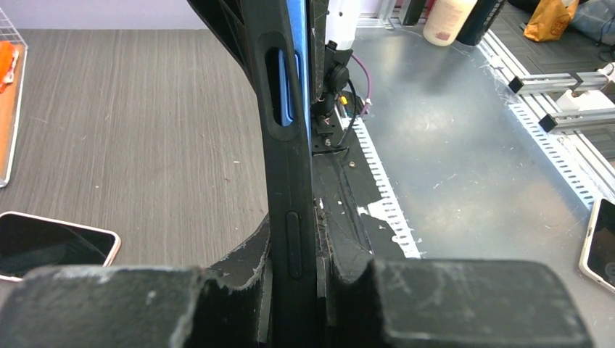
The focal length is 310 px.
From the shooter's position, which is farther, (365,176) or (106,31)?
(106,31)

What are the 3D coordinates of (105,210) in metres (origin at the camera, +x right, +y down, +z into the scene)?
(-0.271, 0.048, 0.417)

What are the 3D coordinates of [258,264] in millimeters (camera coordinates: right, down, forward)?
(-13, 23, 80)

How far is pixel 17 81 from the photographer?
1.645ft

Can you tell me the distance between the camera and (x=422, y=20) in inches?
30.69

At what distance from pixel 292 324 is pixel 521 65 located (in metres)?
0.895

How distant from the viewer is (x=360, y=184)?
1.623ft

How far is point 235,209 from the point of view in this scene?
44.4cm

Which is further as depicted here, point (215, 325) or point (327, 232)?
point (327, 232)

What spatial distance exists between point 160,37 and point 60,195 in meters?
0.373

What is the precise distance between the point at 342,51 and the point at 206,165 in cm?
26.2

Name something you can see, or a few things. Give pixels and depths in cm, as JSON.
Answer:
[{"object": "case", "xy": [288, 145], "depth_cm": 8.0}, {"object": "blue phone", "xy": [303, 72], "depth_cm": 8.2}]

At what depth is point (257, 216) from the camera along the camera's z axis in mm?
443

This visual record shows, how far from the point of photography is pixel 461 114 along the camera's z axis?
0.620 m

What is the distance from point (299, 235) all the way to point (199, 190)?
0.402 m

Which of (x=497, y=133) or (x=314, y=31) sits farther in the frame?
(x=497, y=133)

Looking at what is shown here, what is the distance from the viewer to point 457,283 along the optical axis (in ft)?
0.111

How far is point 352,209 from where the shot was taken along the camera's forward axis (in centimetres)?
46.9
